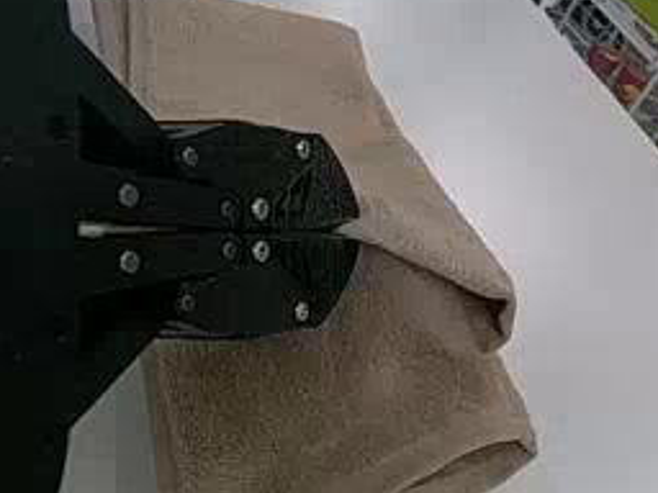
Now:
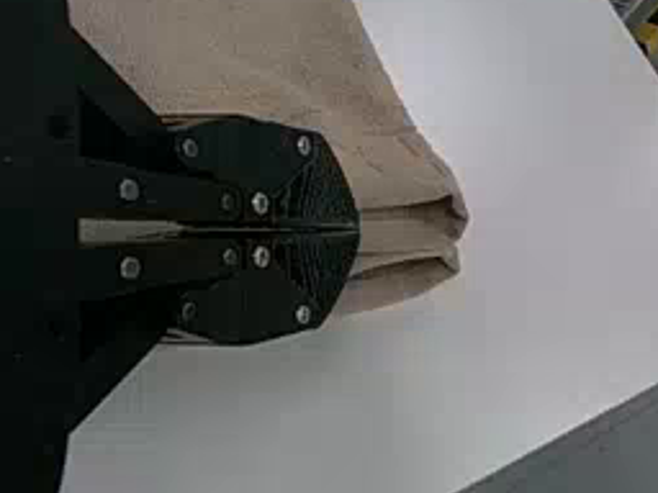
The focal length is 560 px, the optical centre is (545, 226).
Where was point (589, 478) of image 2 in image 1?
out of view
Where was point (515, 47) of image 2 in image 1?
[582, 219]
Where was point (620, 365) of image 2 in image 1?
out of view
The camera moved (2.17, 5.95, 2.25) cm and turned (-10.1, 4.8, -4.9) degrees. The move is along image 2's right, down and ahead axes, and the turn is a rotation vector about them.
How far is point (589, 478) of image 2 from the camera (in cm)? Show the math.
Match in image 1: out of view, so can't triangulate
Depth by eye ≈ 134.9 cm
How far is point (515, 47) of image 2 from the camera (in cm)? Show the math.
Match in image 1: (582, 219)
Lens distortion: small
Without the rotation = (582, 219) rotated by (10.1, -4.8, 4.9) degrees = (540, 120)
Parallax in y = 120 − 47 = 73 px
Pixels from centre = 120 − 226 = -106 px
Depth = (focal length × move down − pixels from centre × move ahead) ÷ parallax = (560 × 5.95 − (-106) × 2.25) ÷ 73 = (3332 − (-238.5)) ÷ 73 = 3570.5 ÷ 73 = 48.9 cm
